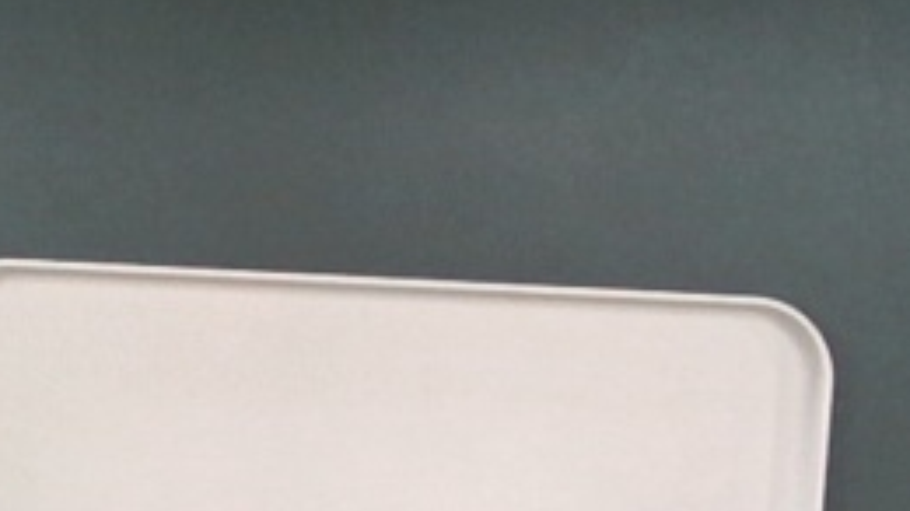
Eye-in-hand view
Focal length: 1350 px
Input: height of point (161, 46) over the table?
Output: 0 millimetres
